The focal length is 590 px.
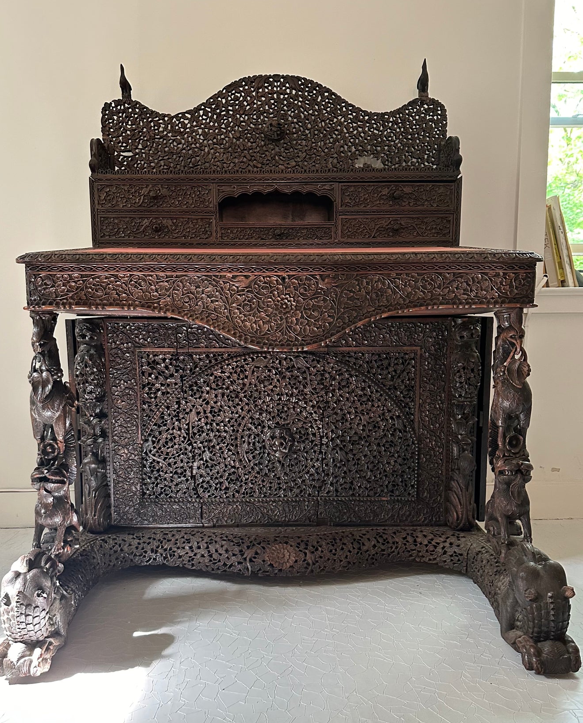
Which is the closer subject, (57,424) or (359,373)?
(57,424)

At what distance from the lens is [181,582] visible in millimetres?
2022

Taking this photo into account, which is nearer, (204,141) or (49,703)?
(49,703)

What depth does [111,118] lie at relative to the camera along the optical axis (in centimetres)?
209

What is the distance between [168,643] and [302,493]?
28.3 inches

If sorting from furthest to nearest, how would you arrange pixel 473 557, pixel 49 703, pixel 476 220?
pixel 476 220, pixel 473 557, pixel 49 703

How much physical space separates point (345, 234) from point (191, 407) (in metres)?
0.83

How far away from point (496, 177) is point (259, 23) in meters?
1.11

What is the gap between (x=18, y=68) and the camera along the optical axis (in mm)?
2295

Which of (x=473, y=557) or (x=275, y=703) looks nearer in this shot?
(x=275, y=703)

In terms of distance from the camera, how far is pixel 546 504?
2579 millimetres

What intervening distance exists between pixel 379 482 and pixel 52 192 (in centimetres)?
171

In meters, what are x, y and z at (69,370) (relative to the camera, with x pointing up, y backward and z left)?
(-0.03, -2.06, 0.77)

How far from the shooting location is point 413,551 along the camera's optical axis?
204 centimetres

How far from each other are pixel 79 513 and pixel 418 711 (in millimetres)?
1323

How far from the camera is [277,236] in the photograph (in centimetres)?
213

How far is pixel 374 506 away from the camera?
2.18 m

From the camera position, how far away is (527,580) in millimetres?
1575

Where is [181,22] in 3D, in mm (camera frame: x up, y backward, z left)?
(1309, -2275, 426)

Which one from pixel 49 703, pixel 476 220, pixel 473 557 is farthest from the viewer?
pixel 476 220

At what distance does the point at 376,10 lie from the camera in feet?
7.54

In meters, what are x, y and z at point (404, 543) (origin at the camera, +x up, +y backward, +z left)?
(-0.63, -2.04, -0.39)

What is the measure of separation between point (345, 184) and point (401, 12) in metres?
0.79
